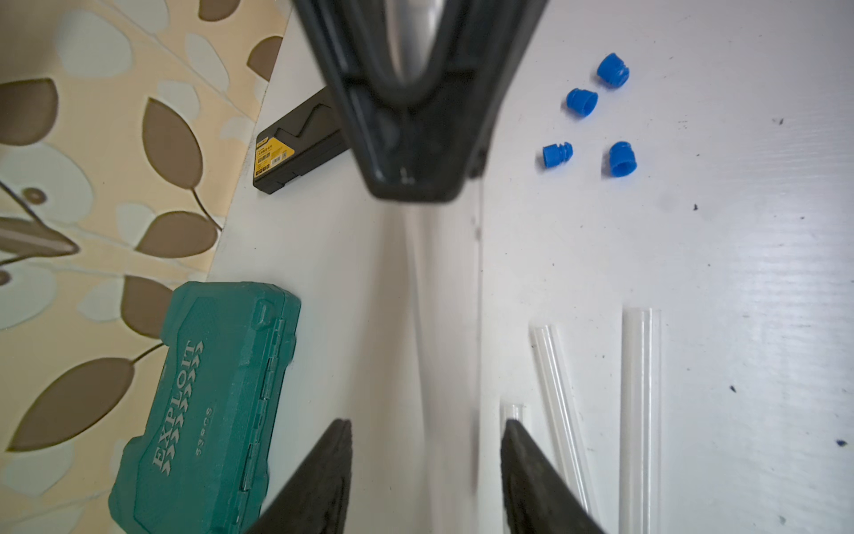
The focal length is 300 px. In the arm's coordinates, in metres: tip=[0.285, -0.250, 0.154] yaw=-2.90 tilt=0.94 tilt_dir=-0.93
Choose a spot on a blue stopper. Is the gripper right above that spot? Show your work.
Blue stopper: pixel (621, 156)
Going straight down, the gripper lands at: (519, 409)
Offset right in the image ≈ 0.091 m
Offset up in the image ≈ 0.154 m
Image right, in the arm's axes = (cos(yaw), sin(yaw)) = (cos(-2.90), sin(-2.90)) = (-0.971, -0.239)
Image up, in the arm's axes = (-sin(yaw), cos(yaw)) = (0.239, -0.971)
Move = offset right × image right + offset up × image up = 0.091 × (-0.971, -0.239) + 0.154 × (0.239, -0.971) = (-0.052, -0.171) m
Goal = tip + move = (0.285, -0.250) + (-0.052, -0.171) = (0.233, -0.421) m
Length of the move = √((-0.052)² + (-0.171)²) = 0.179 m
Lined up (within 0.02 m)? 0.179 ≥ 0.02, so no
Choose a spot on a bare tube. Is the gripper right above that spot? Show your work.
Bare tube: pixel (642, 319)
Going straight down, the gripper lands at: (519, 409)
Offset right in the image ≈ 0.083 m
Offset up in the image ≈ 0.051 m
Image right, in the arm's axes = (cos(yaw), sin(yaw)) = (cos(-2.90), sin(-2.90)) = (-0.971, -0.239)
Image up, in the arm's axes = (-sin(yaw), cos(yaw)) = (0.239, -0.971)
Move = offset right × image right + offset up × image up = 0.083 × (-0.971, -0.239) + 0.051 × (0.239, -0.971) = (-0.068, -0.069) m
Goal = tip + move = (0.285, -0.250) + (-0.068, -0.069) = (0.217, -0.319) m
Length of the move = √((-0.068)² + (-0.069)²) = 0.097 m
Lined up (within 0.02 m)? 0.097 ≥ 0.02, so no
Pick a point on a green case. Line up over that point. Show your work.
Green case: pixel (191, 481)
Going straight down, the gripper lands at: (519, 409)
Offset right in the image ≈ -0.281 m
Offset up in the image ≈ -0.058 m
Image right, in the arm's axes = (cos(yaw), sin(yaw)) = (cos(-2.90), sin(-2.90)) = (-0.971, -0.239)
Image up, in the arm's axes = (-sin(yaw), cos(yaw)) = (0.239, -0.971)
Move = offset right × image right + offset up × image up = -0.281 × (-0.971, -0.239) + (-0.058) × (0.239, -0.971) = (0.259, 0.123) m
Goal = tip + move = (0.285, -0.250) + (0.259, 0.123) = (0.544, -0.127) m
Length of the move = √(0.259² + 0.123²) = 0.287 m
Already lined up (within 0.02 m)? 0.287 ≥ 0.02, so no
